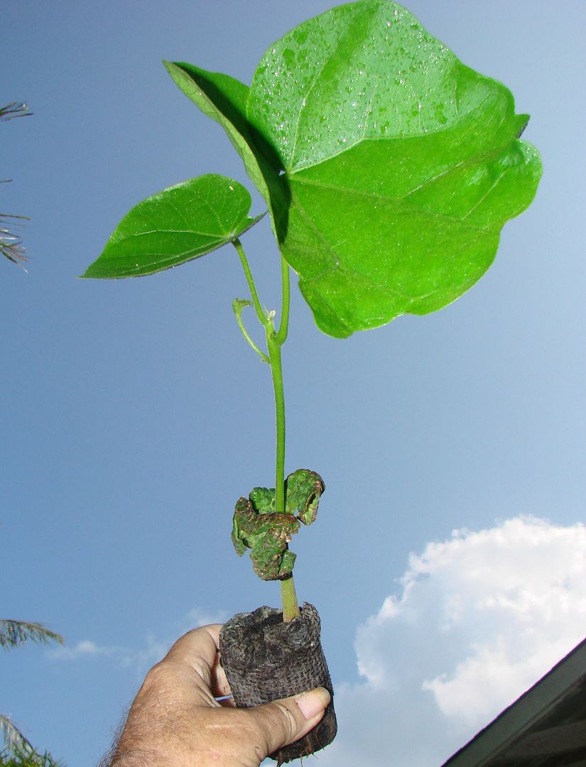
The distance separating point column 371, row 235 and the peat pot seen at column 278, row 667 is roughly 197 millimetres.
Measured from the camera, the peat pot is 367 millimetres away.
Between the small green leaf seen at column 175, row 227 and point column 477, row 227, the nearer to the camera turns out to be point column 477, row 227.
The leaf petiole seen at column 245, row 333 sits 345 millimetres from the camera.
The distance between the camera and point column 371, row 235 comes out to 300 millimetres.
The small green leaf seen at column 175, row 227 and the green stem seen at column 279, row 399 sit about 84 millimetres from each other.
Comparing how far the green stem seen at column 279, row 399 and point column 364, row 123 are from the camera, the farther is the green stem seen at column 279, row 399.
The range from the camera to point column 240, row 628 is 386 millimetres.
